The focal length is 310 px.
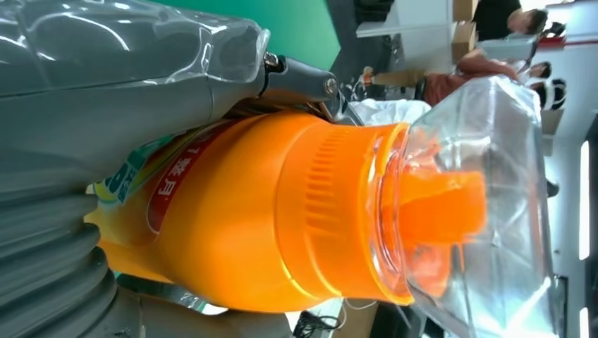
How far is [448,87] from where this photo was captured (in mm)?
2106

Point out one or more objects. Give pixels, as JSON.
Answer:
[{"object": "bottle", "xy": [282, 212]}]
